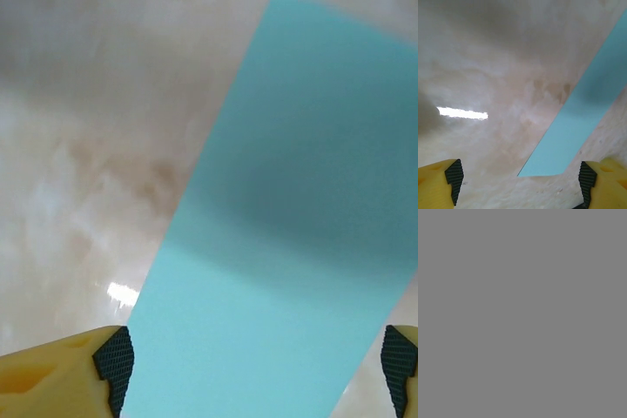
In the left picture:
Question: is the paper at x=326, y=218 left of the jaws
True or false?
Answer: False

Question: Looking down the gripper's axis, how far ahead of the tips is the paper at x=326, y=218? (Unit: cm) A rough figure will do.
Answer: 5

